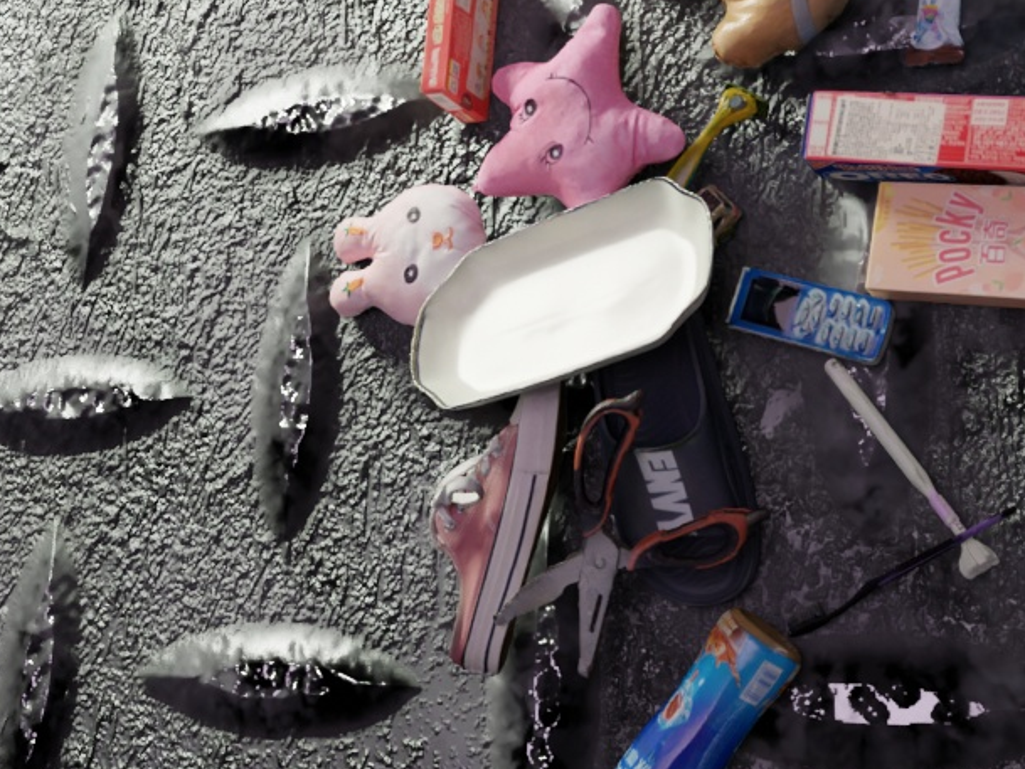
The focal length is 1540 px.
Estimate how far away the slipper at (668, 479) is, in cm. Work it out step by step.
Edges: (637, 356), (716, 607)
True size parallel to the image plane ≈ 19.5 cm
Size in pixels = √((716 − 637)² + (607 − 356)²) = 263 px
Distance from the camera = focal length × true size ÷ size in pixels = 1540 × 19.5 ÷ 263 = 114.2 cm
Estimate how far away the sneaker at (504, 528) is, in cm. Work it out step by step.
Edges: (541, 387), (470, 672)
True size parallel to the image plane ≈ 22.4 cm
Size in pixels = √((541 − 470)² + (672 − 387)²) = 294 px
Distance from the camera = focal length × true size ÷ size in pixels = 1540 × 22.4 ÷ 294 = 117.3 cm
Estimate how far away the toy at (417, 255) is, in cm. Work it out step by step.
Edges: (332, 240), (486, 240)
True size parallel to the image plane ≈ 12.9 cm
Size in pixels = 486 − 332 = 154 px
Distance from the camera = focal length × true size ÷ size in pixels = 1540 × 12.9 ÷ 154 = 129.0 cm
